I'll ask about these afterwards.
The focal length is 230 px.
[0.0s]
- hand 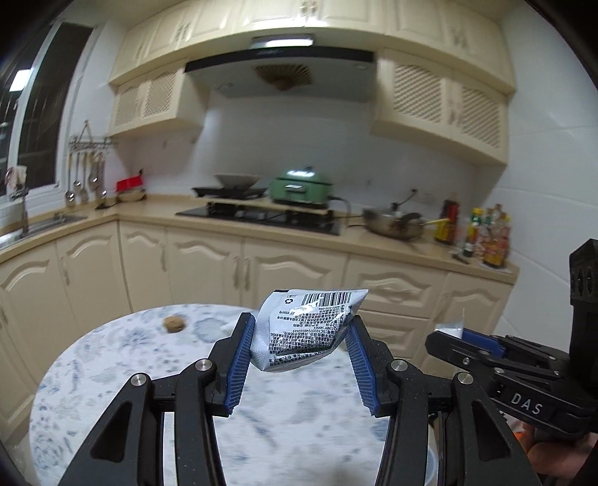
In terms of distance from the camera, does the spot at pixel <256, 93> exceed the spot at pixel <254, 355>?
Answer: yes
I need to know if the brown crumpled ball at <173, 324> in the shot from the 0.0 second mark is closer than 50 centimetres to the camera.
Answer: yes
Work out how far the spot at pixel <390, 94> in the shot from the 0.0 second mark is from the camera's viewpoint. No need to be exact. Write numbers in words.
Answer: eighty-two centimetres
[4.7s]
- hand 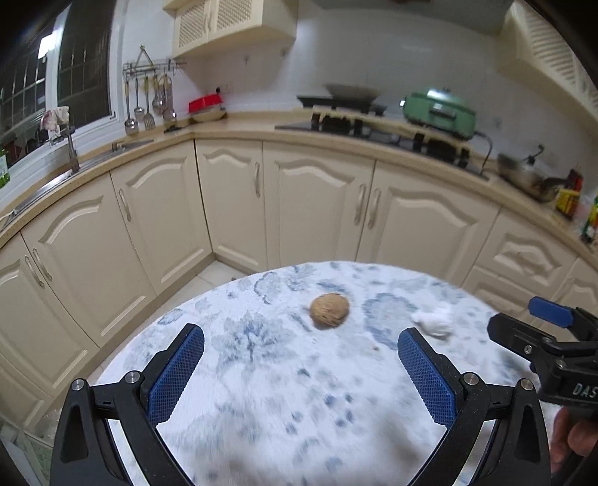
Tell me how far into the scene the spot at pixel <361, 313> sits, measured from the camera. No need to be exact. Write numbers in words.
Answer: thirty-two centimetres
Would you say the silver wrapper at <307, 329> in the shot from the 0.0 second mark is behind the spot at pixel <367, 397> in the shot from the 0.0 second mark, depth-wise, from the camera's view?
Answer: yes
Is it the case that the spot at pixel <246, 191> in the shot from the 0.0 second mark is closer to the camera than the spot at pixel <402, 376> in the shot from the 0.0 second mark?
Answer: no
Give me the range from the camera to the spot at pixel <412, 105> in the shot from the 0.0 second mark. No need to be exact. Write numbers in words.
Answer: eighty-one centimetres
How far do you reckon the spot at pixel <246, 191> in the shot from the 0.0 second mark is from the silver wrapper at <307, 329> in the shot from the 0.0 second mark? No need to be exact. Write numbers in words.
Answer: ninety-seven centimetres
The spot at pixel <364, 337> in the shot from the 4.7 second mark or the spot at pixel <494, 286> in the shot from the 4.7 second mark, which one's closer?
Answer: the spot at pixel <364, 337> in the shot from the 4.7 second mark
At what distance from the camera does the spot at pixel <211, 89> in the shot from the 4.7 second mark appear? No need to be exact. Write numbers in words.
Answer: one hundred twenty-nine centimetres
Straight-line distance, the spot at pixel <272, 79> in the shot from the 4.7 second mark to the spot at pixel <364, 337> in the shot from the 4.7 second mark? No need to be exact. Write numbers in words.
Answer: one hundred fifty-three centimetres
